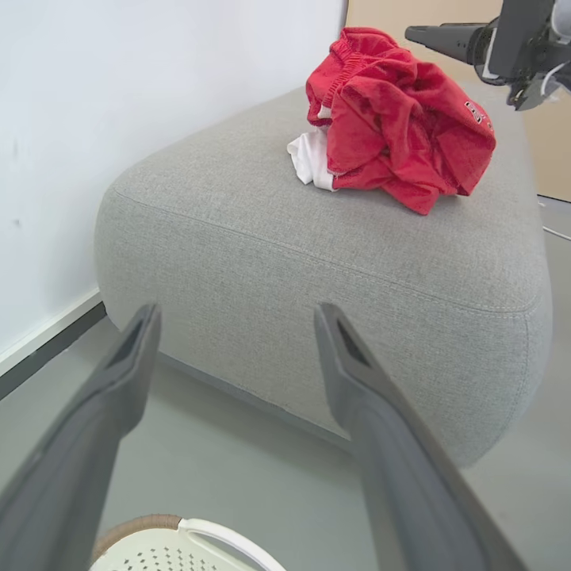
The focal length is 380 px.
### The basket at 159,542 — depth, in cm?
approx. 35.9 cm

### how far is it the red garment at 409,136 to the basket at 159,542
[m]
approx. 0.467 m

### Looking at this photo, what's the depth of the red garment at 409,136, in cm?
approx. 37.7 cm

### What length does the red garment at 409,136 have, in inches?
approx. 8.3 in

